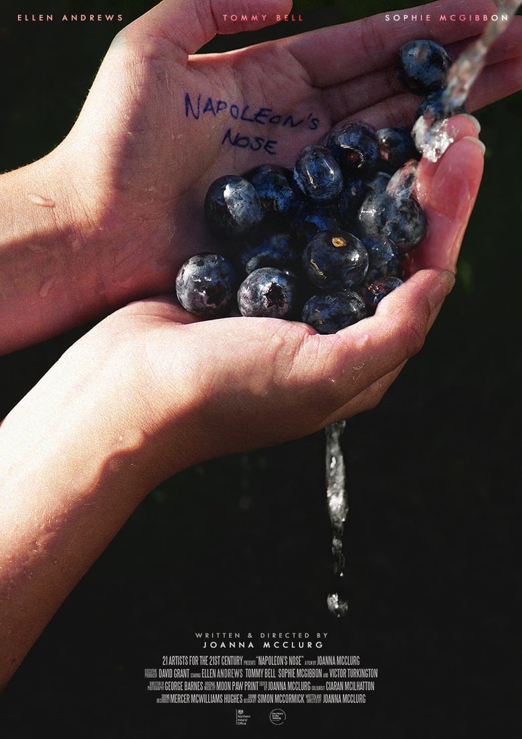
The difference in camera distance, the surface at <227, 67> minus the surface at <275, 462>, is -45mm.
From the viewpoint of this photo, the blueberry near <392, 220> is 265mm away.
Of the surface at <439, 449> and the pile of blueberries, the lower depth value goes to the pile of blueberries.
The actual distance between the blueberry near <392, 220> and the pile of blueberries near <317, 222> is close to 22mm.
